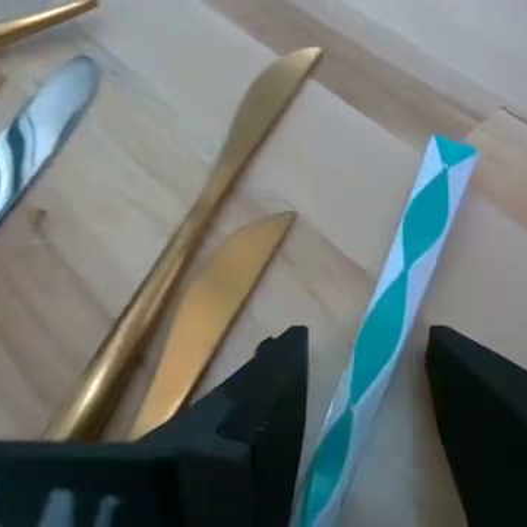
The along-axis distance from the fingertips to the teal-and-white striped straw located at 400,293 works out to 1.3 centimeters.
